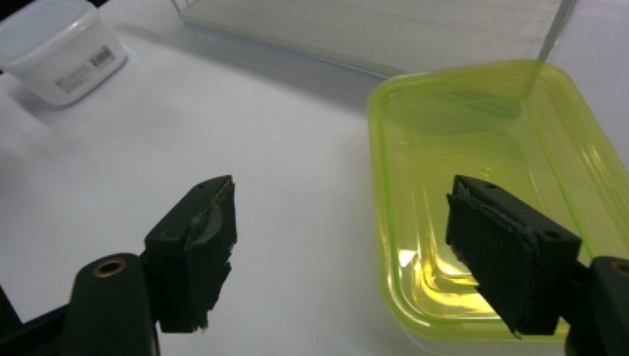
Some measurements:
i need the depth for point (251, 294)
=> The depth is 20.4 cm.
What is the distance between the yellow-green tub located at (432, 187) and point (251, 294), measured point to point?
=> That's roughly 13.7 cm.
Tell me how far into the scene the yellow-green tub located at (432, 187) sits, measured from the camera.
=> I'd say 21.5 cm.
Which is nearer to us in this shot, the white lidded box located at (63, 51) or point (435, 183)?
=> It looks like point (435, 183) is nearer.
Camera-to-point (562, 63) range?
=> 24.4 cm.
